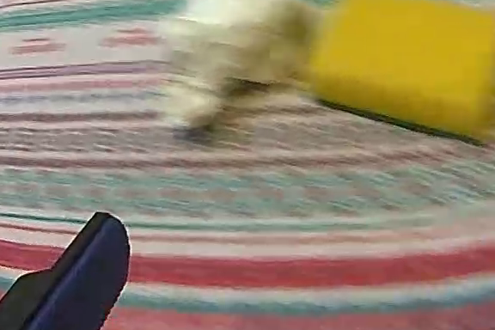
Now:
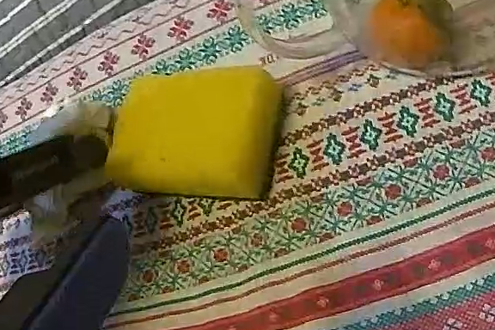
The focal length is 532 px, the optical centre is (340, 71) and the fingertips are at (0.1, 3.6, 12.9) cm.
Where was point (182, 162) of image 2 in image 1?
[393, 82]
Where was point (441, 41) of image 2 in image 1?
out of view
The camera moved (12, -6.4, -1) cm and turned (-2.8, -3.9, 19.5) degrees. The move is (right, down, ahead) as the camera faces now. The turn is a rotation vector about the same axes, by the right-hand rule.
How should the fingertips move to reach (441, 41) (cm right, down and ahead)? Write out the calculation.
Same point in image 1: out of view, so can't triangulate
Depth by eye ≈ 23.7 cm
Right of the camera = (x - centre x) × depth / focal length = (441 - 340) × 23.7 / 532 = 4.5 cm
Down from the camera = (y - centre y) × depth / focal length = (41 - 71) × 23.7 / 532 = -1.3 cm
Offset = (right, down, depth) - fingertips = (4.5, -1.3, 23.7) - (0.1, 3.6, 12.9) = (4.4, -4.9, 10.8) cm
Is that point where the fingertips would close? no
